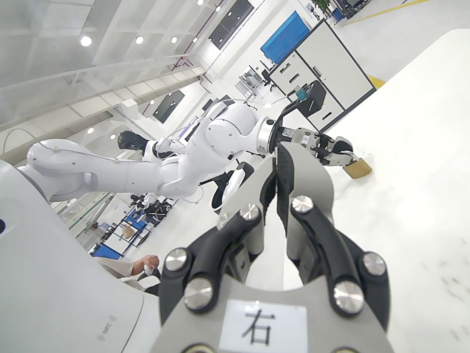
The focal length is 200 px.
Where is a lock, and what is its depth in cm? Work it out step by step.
Pixel: (357, 168)
Endpoints: (348, 174), (368, 164)
Size in the image = sqrt((368 - 348)**2 + (174 - 164)**2) = 22 px
True size ~ 4.1 cm
Depth = focal length * true size / size in the image = 200 * 4.1 / 22 = 37.3 cm
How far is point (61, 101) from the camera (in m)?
4.168
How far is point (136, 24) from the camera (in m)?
4.530
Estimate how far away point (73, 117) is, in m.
4.059
